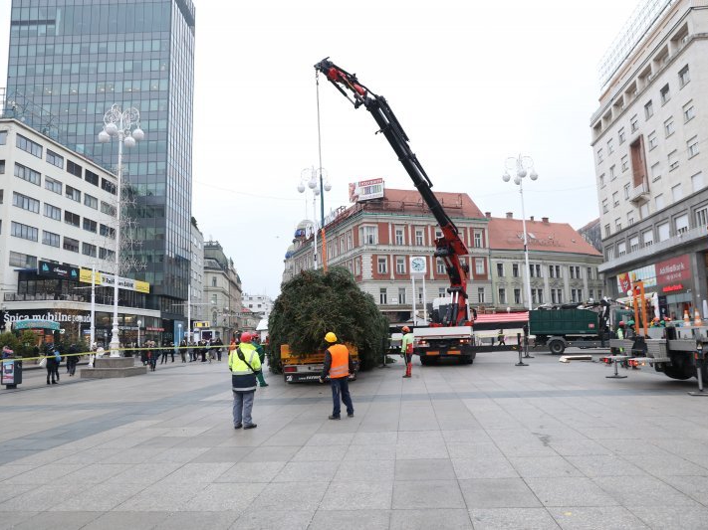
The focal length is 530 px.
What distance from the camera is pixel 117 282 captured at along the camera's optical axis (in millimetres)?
26457

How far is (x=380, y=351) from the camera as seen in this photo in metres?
23.0

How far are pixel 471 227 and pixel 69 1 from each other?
66.2m

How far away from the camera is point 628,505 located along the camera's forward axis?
15.8 feet

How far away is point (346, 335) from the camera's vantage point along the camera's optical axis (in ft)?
55.7

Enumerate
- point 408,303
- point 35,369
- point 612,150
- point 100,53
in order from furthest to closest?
point 100,53 → point 408,303 → point 612,150 → point 35,369

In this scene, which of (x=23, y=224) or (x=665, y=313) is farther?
(x=23, y=224)

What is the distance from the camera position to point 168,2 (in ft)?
251

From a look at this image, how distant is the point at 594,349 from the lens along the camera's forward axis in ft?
105

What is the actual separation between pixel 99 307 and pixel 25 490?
56.4m

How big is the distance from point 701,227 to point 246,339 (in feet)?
118

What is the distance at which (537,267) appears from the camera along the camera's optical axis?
7163 cm

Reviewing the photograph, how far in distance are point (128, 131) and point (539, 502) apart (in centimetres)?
3007

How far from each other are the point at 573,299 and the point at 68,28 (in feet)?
264

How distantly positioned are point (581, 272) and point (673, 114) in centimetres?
3841

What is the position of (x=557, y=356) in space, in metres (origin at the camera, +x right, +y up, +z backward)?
(11.11, -5.01, -29.22)

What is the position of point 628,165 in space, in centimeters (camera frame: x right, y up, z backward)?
(2425, 878, -4722)

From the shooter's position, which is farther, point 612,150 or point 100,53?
point 100,53

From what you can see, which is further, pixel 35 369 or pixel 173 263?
pixel 173 263

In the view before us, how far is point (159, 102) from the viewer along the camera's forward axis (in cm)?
7342

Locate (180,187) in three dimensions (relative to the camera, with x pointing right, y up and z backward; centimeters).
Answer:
(-2574, 1153, -7880)

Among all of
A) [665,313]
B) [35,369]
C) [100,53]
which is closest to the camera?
[35,369]

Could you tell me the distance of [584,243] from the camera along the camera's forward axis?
7860 centimetres
